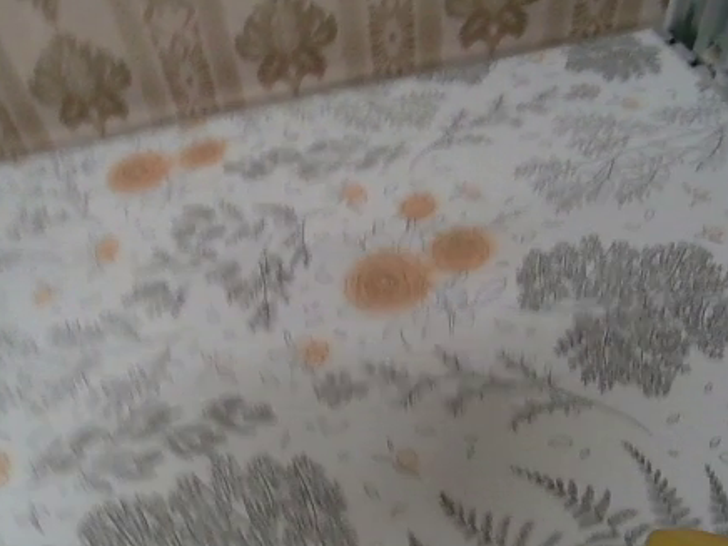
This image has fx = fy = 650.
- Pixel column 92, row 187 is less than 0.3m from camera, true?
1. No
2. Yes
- 1.
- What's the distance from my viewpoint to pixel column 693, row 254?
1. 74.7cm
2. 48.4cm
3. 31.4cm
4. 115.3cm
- 3.
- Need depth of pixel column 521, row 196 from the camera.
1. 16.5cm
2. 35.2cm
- 2.
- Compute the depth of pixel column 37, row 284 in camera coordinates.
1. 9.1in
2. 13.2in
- 2.
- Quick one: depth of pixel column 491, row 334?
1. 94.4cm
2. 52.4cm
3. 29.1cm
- 3.
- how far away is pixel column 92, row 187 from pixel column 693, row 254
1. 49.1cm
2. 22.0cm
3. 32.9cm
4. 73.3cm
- 3.
